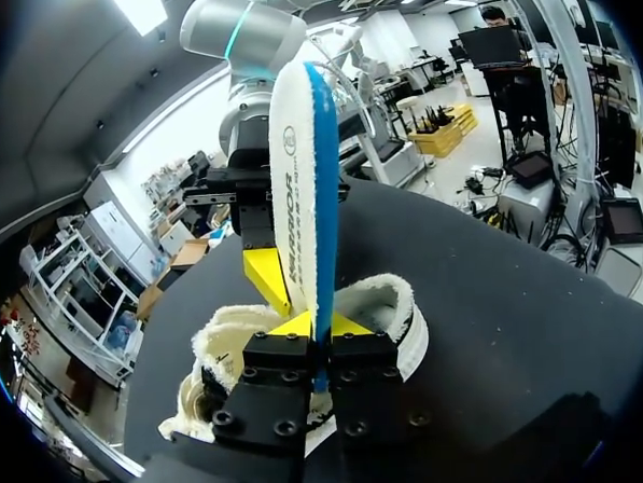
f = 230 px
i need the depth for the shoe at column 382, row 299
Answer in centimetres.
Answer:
16.4 cm.
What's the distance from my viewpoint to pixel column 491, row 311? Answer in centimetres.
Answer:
13.6 cm.
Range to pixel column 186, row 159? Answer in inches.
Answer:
151.3 in.
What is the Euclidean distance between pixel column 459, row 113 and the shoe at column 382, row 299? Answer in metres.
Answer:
2.566 m.
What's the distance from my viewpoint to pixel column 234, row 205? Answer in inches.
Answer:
6.7 in.
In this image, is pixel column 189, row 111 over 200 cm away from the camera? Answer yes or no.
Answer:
Yes.
